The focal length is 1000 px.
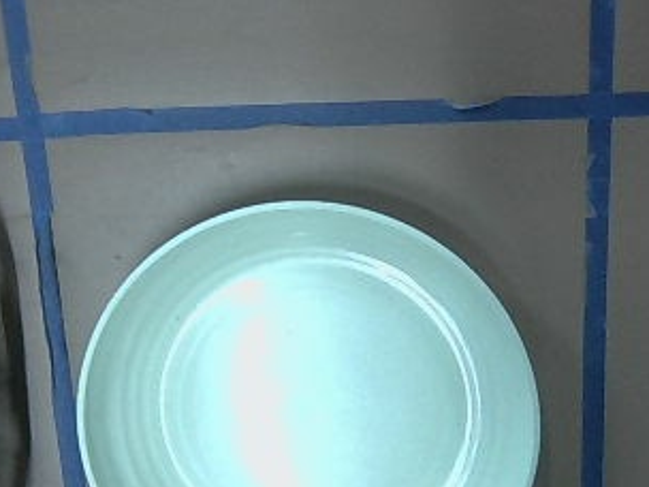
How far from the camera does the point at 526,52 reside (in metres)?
0.41

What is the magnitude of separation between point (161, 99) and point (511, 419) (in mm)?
200

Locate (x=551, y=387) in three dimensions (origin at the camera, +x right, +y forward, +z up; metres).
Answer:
(0.101, 0.435, -0.064)

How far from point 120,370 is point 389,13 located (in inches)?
7.37

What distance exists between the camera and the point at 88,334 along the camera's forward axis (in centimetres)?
44.7

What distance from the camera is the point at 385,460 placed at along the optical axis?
17.24 inches

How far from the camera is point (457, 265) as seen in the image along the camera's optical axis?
40.2cm

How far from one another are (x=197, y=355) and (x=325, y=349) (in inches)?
2.19

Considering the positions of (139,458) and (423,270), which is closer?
(423,270)

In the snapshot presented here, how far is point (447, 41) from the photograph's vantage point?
0.41 meters

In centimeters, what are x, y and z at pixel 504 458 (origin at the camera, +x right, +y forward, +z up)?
(7.8, 42.4, -9.3)

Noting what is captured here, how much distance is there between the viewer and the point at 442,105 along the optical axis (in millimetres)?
415

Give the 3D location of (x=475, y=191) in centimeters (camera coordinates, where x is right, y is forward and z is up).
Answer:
(6.3, 42.0, 2.2)

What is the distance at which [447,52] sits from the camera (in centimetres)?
41.1

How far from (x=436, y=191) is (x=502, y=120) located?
0.130 ft

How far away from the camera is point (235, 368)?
436mm

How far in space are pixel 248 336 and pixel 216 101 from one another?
100 millimetres

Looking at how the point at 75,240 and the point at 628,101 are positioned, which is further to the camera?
the point at 75,240

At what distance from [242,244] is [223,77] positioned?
69 millimetres

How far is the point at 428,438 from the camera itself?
17.07 inches

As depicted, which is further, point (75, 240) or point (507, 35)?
point (75, 240)
